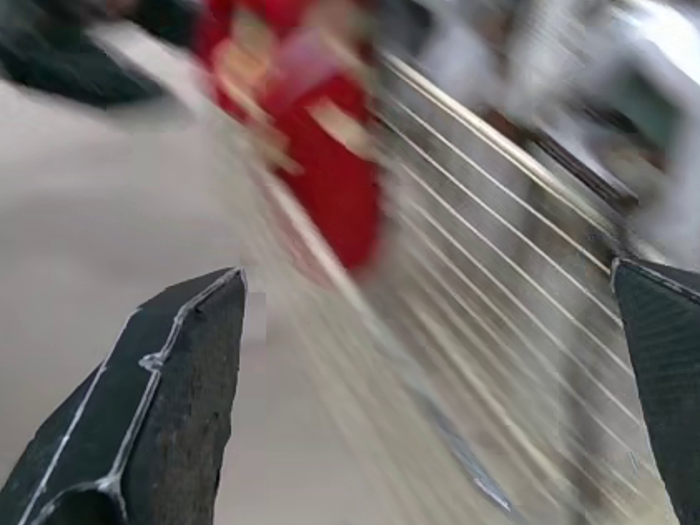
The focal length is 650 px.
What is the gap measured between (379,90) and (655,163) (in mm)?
131

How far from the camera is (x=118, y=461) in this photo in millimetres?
63

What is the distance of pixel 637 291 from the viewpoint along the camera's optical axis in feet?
0.305

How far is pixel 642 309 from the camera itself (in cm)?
9.2

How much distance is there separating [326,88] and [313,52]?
15 millimetres

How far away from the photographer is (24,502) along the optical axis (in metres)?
0.061

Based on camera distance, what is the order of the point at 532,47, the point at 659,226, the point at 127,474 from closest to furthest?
the point at 127,474 < the point at 659,226 < the point at 532,47

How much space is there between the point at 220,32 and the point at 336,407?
0.167m

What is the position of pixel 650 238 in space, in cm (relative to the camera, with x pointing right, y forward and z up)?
(8.5, 18.0, 0.7)

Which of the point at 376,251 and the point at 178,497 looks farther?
the point at 376,251

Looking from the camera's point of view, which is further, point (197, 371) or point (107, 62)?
point (107, 62)

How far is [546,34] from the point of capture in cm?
24.1

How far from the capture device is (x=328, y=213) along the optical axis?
27.9 centimetres

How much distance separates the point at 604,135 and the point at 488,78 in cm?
7.5

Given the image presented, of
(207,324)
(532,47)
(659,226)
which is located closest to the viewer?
(207,324)

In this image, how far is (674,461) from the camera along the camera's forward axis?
3.29 inches

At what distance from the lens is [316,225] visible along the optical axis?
0.925ft

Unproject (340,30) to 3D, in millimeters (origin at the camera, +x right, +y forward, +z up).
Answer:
(-4, 259, 95)

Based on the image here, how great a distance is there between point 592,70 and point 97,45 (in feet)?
0.700

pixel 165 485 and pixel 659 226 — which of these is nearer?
pixel 165 485

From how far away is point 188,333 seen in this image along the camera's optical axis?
80 mm

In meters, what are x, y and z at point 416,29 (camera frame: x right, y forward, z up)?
(0.027, 0.254, 0.094)

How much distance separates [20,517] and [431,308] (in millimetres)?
272
